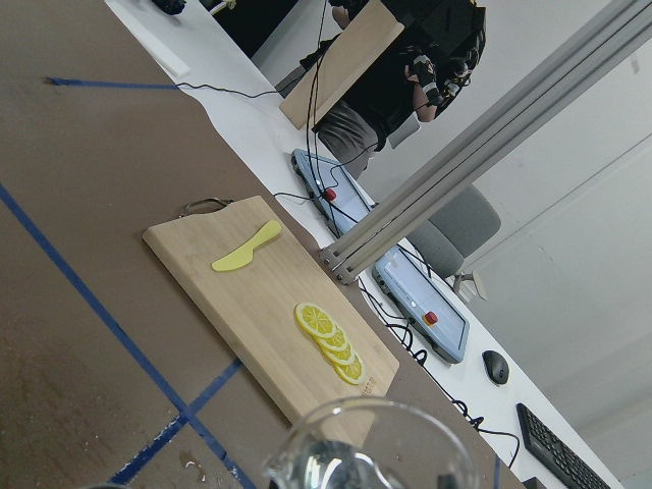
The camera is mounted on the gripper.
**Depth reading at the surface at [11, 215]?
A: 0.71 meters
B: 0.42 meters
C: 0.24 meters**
B

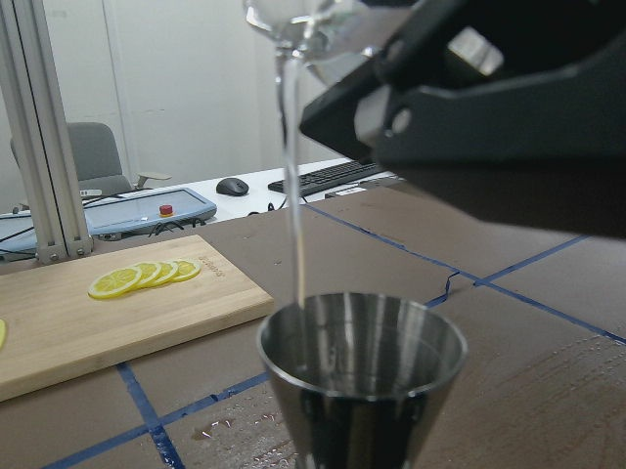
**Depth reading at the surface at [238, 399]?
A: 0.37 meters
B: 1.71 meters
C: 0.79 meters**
A

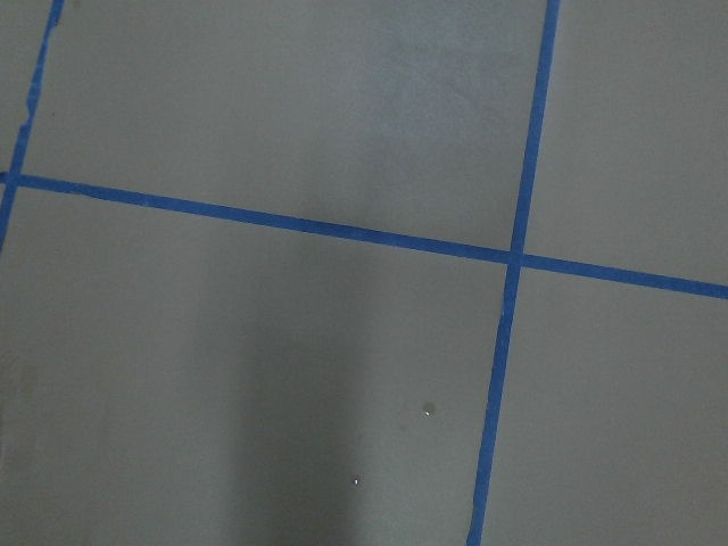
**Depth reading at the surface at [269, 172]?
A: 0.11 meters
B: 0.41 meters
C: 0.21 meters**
B

